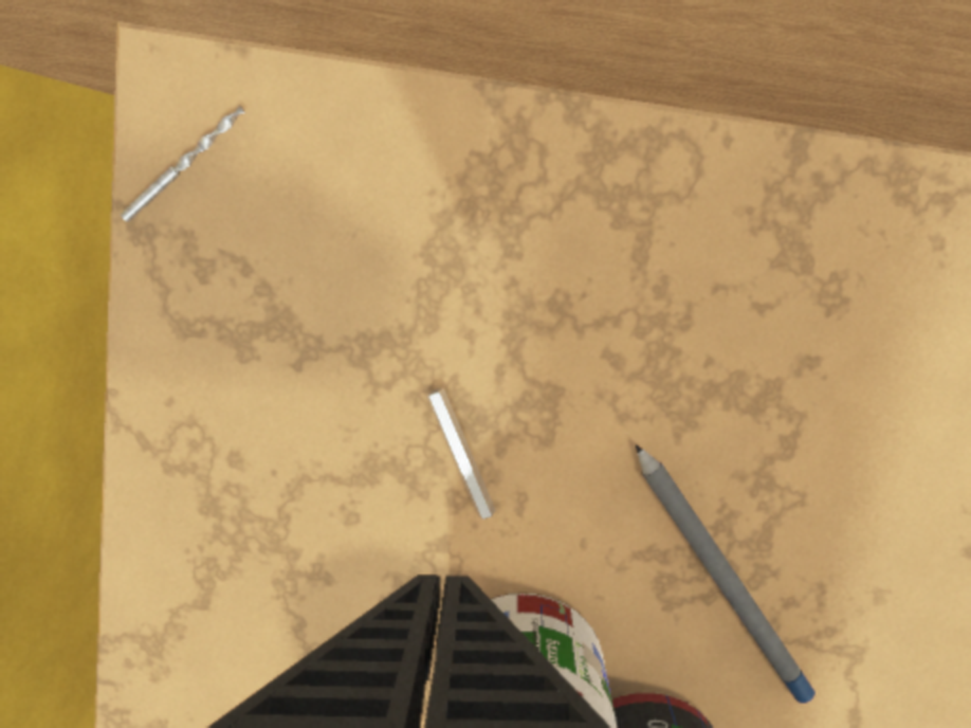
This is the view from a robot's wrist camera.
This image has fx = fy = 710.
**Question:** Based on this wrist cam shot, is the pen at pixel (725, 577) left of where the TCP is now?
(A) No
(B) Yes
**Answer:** (A) No

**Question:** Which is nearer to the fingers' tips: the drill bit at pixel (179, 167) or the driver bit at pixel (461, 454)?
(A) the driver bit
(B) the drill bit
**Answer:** (A) the driver bit

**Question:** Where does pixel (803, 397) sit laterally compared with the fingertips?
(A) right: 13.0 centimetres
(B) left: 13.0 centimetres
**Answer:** (A) right: 13.0 centimetres

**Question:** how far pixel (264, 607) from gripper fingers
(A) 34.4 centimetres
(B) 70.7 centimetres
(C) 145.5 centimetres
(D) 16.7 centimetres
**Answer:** (D) 16.7 centimetres

